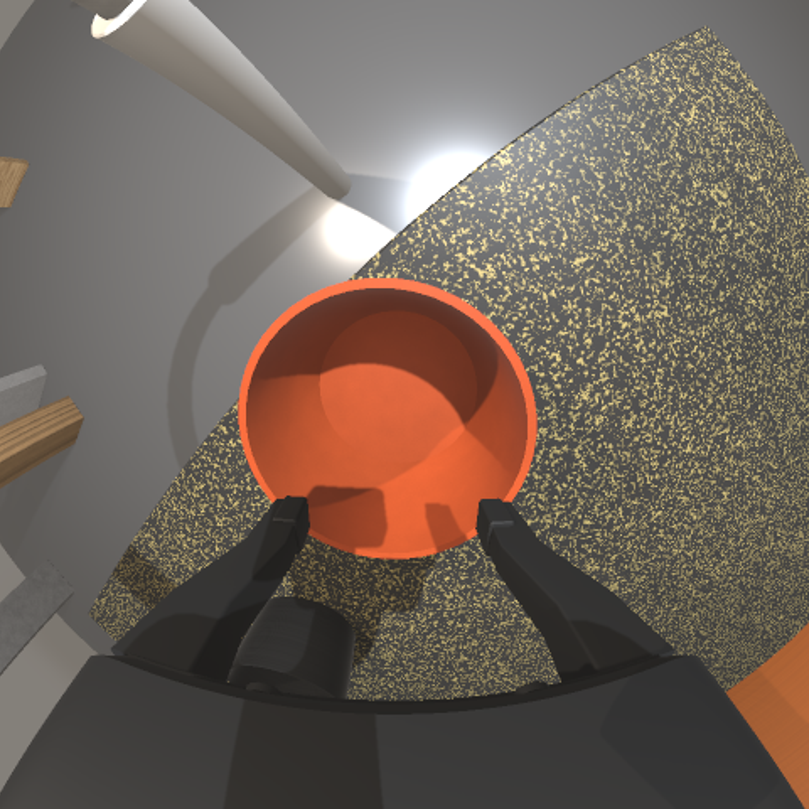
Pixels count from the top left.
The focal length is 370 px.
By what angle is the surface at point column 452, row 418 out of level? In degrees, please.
0
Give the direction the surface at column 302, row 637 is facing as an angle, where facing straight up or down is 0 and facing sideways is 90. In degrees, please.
87
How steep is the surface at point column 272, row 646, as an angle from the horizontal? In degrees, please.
88
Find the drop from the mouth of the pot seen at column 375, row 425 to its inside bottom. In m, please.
0.074
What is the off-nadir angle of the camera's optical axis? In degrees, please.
18
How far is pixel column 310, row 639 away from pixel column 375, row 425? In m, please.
0.196
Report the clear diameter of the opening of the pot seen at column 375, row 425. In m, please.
0.124
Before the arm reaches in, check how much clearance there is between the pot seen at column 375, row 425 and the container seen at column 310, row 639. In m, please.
0.151
